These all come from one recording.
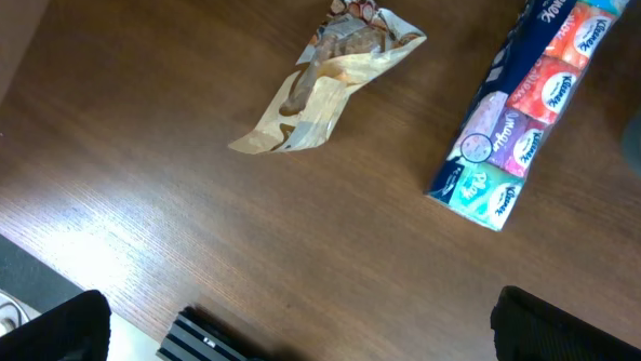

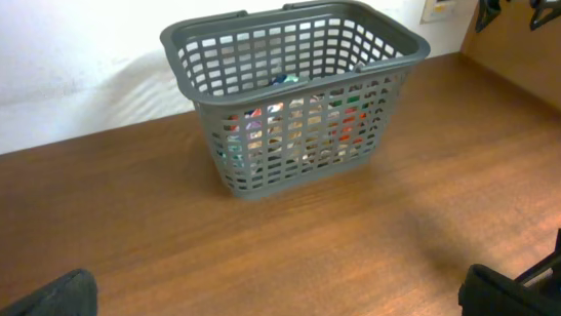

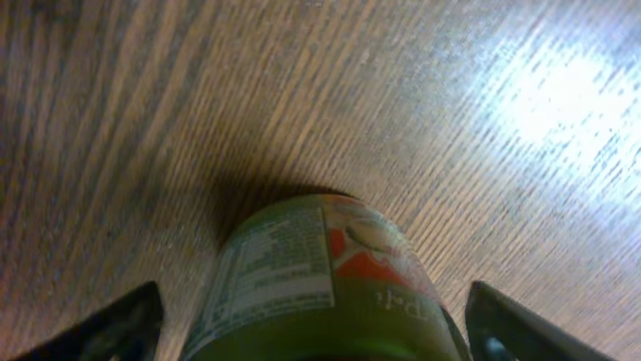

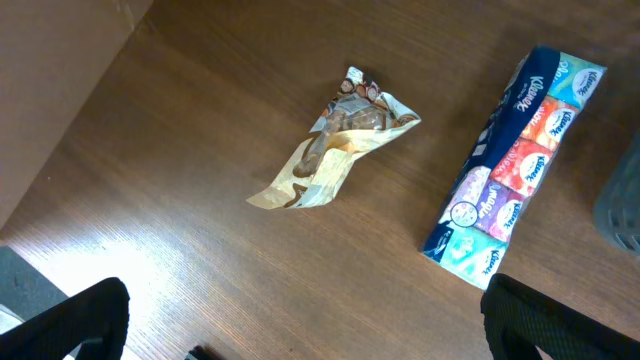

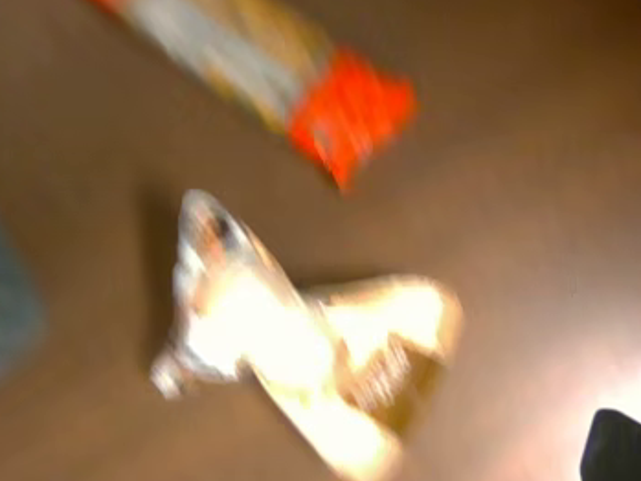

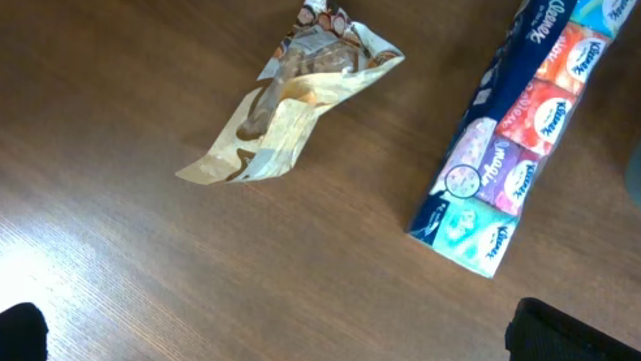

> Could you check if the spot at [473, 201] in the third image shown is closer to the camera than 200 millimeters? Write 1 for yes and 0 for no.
1
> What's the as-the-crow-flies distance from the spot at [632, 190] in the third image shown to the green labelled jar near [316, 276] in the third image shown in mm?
116
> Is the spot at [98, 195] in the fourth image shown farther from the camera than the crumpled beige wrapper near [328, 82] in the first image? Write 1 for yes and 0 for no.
1
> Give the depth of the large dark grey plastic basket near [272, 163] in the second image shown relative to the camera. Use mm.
608
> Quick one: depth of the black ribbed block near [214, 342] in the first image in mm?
399
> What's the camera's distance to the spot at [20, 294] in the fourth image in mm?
1110
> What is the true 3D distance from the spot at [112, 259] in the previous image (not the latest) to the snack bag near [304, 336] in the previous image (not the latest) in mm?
181
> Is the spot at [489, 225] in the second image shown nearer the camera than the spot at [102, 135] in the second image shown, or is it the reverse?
spot at [489, 225] in the second image shown
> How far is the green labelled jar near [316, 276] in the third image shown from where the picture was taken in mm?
66
